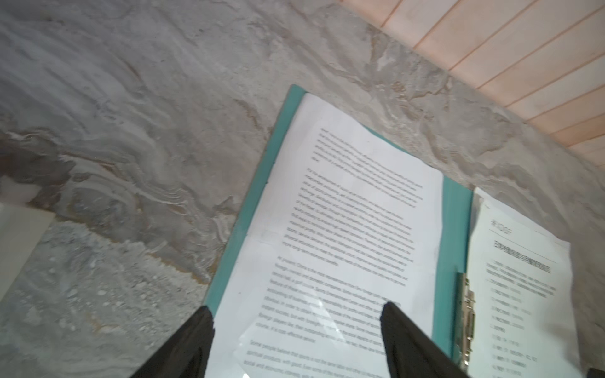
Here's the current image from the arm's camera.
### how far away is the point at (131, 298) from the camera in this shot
By my estimate, the point at (131, 298) is 149 mm from the camera.

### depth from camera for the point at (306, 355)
From the lens, the point at (306, 355) is about 180 mm away.

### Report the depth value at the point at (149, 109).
The distance between the lens and the point at (149, 109) is 175 mm.

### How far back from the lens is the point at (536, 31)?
The point at (536, 31) sits 291 mm from the camera.

